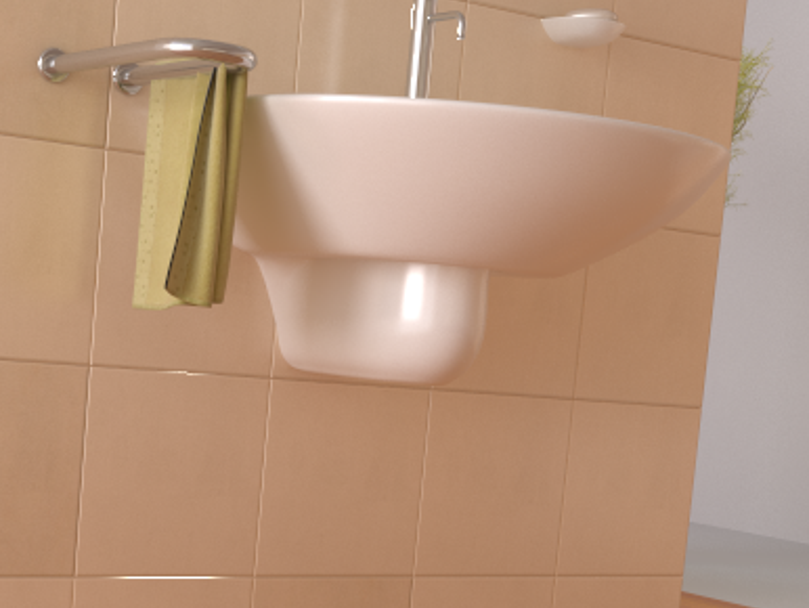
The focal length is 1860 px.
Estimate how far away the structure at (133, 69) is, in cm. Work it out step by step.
Edge pixels: (41, 75), (256, 57)
True span ≈ 24.7 cm
Span in the image = √((256 − 41)² + (75 − 57)²) = 216 px
Distance from the camera = focal length × true span / span in the image = 1860 × 24.7 / 216 = 212.7 cm
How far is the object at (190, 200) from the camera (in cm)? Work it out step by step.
Edge pixels: (200, 71), (179, 305)
True span ≈ 27.5 cm
Span in the image = √((200 − 179)² + (305 − 71)²) = 235 px
Distance from the camera = focal length × true span / span in the image = 1860 × 27.5 / 235 = 217.7 cm
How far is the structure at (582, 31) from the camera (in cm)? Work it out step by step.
Edge pixels: (547, 35), (623, 25)
True span ≈ 11.0 cm
Span in the image = √((623 − 547)² + (35 − 25)²) = 77 px
Distance from the camera = focal length × true span / span in the image = 1860 × 11.0 / 77 = 265.7 cm
